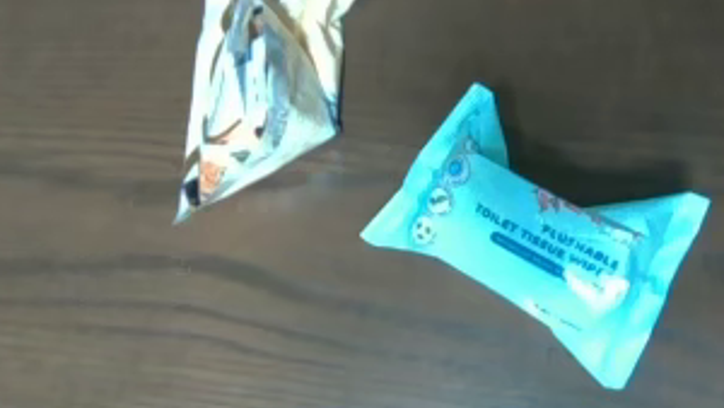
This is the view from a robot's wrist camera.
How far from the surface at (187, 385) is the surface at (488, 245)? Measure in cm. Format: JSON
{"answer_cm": 17.6}

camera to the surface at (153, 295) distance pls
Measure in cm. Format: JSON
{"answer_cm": 41.3}

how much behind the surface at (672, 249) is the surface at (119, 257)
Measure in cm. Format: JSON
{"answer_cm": 10.8}

